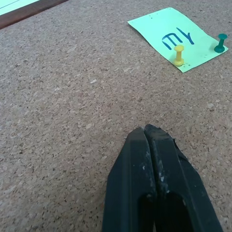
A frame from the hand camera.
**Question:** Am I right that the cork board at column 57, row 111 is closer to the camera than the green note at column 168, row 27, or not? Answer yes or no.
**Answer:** Yes

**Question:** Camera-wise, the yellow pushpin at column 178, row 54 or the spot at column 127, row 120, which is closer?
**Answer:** spot at column 127, row 120

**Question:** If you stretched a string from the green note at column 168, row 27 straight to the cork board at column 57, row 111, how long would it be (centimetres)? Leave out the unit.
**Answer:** 12.5

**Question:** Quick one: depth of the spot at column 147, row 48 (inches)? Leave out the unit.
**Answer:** 6.0

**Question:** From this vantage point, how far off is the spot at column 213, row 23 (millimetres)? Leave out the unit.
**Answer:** 173

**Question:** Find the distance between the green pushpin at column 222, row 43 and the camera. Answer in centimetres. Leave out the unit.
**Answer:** 14.6

